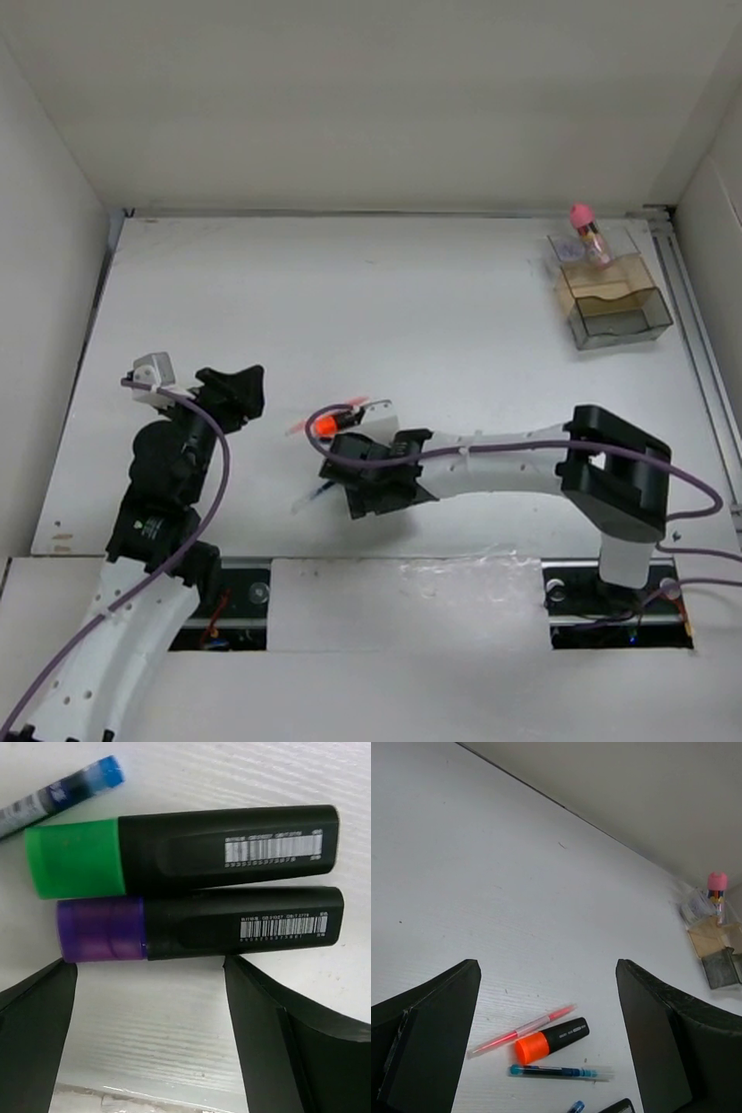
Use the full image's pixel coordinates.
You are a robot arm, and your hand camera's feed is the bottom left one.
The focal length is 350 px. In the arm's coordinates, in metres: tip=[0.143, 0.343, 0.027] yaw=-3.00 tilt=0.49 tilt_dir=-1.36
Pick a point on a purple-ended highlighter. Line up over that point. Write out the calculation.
Purple-ended highlighter: pixel (202, 928)
Spot straight below the gripper: (150, 962)
Error right in the picture: about 0.020 m
Error up in the picture: about 0.023 m
Picture right, in the arm's axes = (cos(yaw), sin(yaw)) = (cos(-3.00), sin(-3.00)) = (-0.990, -0.141)
Picture up, in the arm's axes = (-sin(yaw), cos(yaw)) = (0.141, -0.990)
Move = error right * picture right + error up * picture up = 0.020 * (-0.990, -0.141) + 0.023 * (0.141, -0.990) = (-0.017, -0.026) m
Goal = tip + move = (0.143, 0.343) + (-0.017, -0.026) = (0.126, 0.317) m
Length of the move = sqrt((-0.017)^2 + (-0.026)^2) = 0.031 m
Lined up already (within 0.02 m)? 0.031 >= 0.02, so no
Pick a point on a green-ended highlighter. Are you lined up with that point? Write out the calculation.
Green-ended highlighter: pixel (182, 856)
Spot straight below the gripper: (150, 962)
Error right in the picture: about 0.013 m
Error up in the picture: about 0.049 m
Picture right, in the arm's axes = (cos(yaw), sin(yaw)) = (cos(-3.00), sin(-3.00)) = (-0.990, -0.141)
Picture up, in the arm's axes = (-sin(yaw), cos(yaw)) = (0.141, -0.990)
Move = error right * picture right + error up * picture up = 0.013 * (-0.990, -0.141) + 0.049 * (0.141, -0.990) = (-0.006, -0.050) m
Goal = tip + move = (0.143, 0.343) + (-0.006, -0.050) = (0.137, 0.293) m
Length of the move = sqrt((-0.006)^2 + (-0.050)^2) = 0.050 m
Lined up (within 0.02 m)? 0.050 >= 0.02, so no
